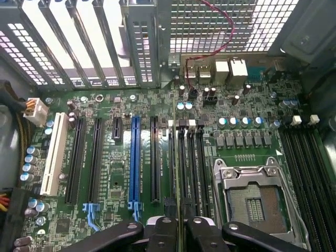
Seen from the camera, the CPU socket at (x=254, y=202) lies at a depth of 20.0 centimeters.
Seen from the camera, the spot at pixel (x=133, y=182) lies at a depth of 20.4 centimeters.
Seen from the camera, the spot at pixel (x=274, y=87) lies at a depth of 25.8 centimeters.
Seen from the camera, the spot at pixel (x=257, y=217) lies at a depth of 19.5 centimeters.
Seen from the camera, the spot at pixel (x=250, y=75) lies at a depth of 25.6 centimeters.
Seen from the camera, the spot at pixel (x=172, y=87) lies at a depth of 25.6 centimeters.
